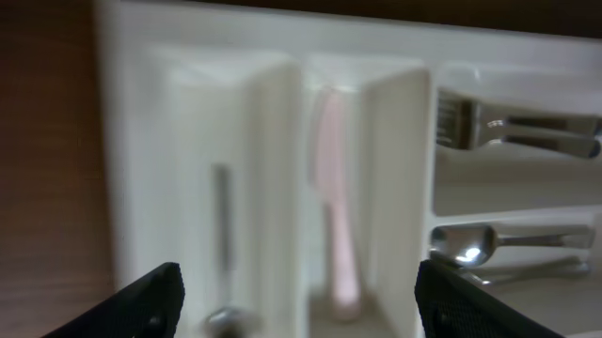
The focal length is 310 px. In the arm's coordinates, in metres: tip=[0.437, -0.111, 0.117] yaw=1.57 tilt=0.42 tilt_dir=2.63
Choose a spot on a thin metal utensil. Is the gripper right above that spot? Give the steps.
Thin metal utensil: at (473, 126)
Going straight down, the gripper lands at: (262, 201)
Gap right in the picture ≈ 0.163 m
Gap up in the picture ≈ 0.056 m
Picture right, in the arm's axes = (cos(yaw), sin(yaw)) = (cos(1.57), sin(1.57)) = (0.001, 1.000)
Picture up, in the arm's axes = (-sin(yaw), cos(yaw)) = (-1.000, 0.001)
Move = gap right × picture right + gap up × picture up = 0.163 × (0.001, 1.000) + 0.056 × (-1.000, 0.001) = (-0.056, 0.163) m
New position = tip + move = (0.437, -0.111) + (-0.056, 0.163) = (0.381, 0.052) m
Length of the move = √((-0.056)² + 0.163²) = 0.172 m
Lined up (within 0.02 m)? 0.172 ≥ 0.02, so no
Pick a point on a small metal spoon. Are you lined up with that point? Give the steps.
Small metal spoon: at (465, 243)
Going straight down, the gripper lands at: (262, 201)
Gap right in the picture ≈ 0.163 m
Gap up in the picture ≈ -0.038 m
Picture right, in the arm's axes = (cos(yaw), sin(yaw)) = (cos(1.57), sin(1.57)) = (0.001, 1.000)
Picture up, in the arm's axes = (-sin(yaw), cos(yaw)) = (-1.000, 0.001)
Move = gap right × picture right + gap up × picture up = 0.163 × (0.001, 1.000) + (-0.038) × (-1.000, 0.001) = (0.038, 0.163) m
New position = tip + move = (0.437, -0.111) + (0.038, 0.163) = (0.475, 0.052) m
Length of the move = √(0.038² + 0.163²) = 0.167 m
Lined up (within 0.02 m)? 0.167 ≥ 0.02, so no
